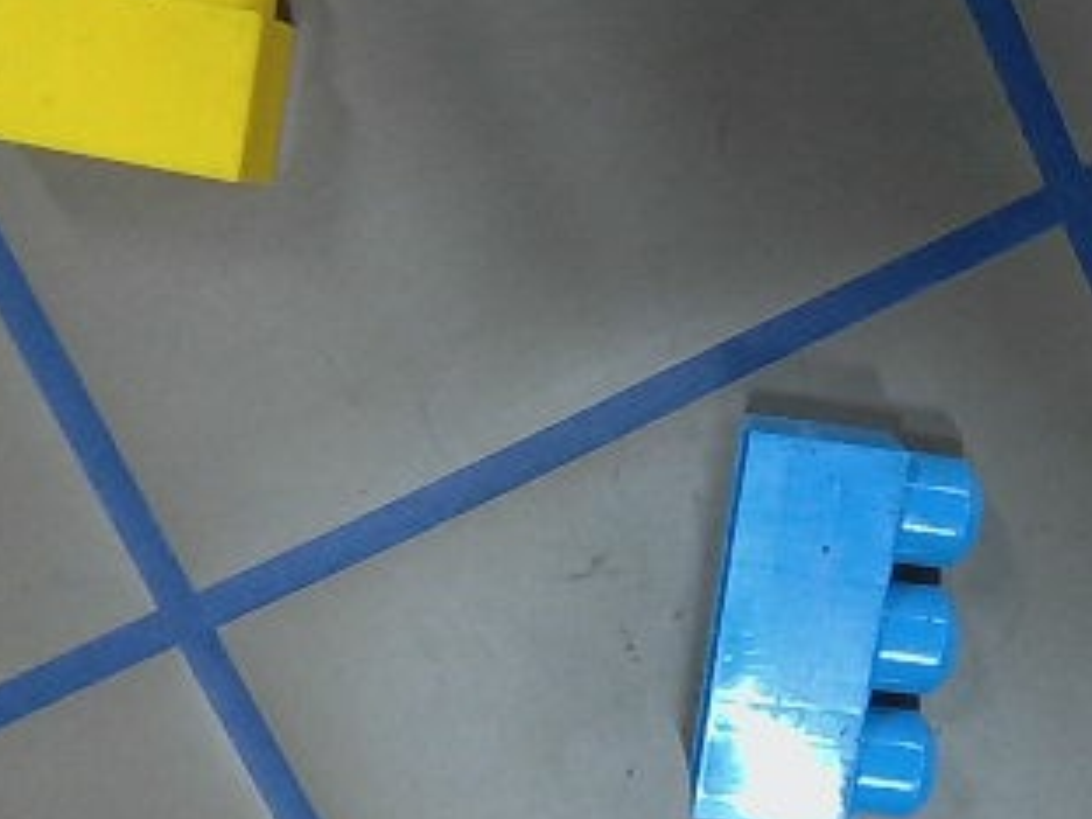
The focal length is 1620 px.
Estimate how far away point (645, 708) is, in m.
0.411
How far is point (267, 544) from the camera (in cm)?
40.0
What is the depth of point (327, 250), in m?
0.389
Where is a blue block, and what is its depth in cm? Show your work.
Pixel: (834, 505)
Edges: (715, 615), (953, 650)
Size in pixels = sqrt((953 - 715)^2 + (650 - 615)^2) = 241 px
True size: about 5.8 cm
Depth = focal length * true size / size in pixels = 1620 * 5.8 / 241 = 39.0 cm
